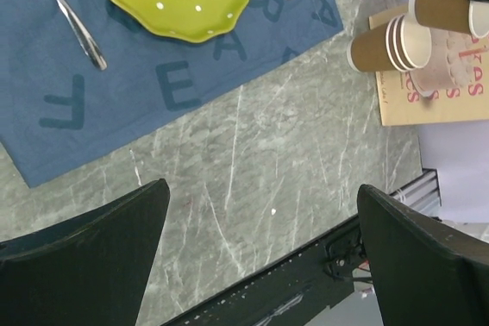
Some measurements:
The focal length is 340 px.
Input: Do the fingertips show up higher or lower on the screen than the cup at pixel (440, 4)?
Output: Lower
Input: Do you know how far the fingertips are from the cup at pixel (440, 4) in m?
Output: About 0.409 meters
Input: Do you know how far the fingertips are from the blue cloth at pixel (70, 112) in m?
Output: About 0.272 meters
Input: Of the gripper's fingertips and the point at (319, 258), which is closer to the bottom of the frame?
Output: The point at (319, 258)
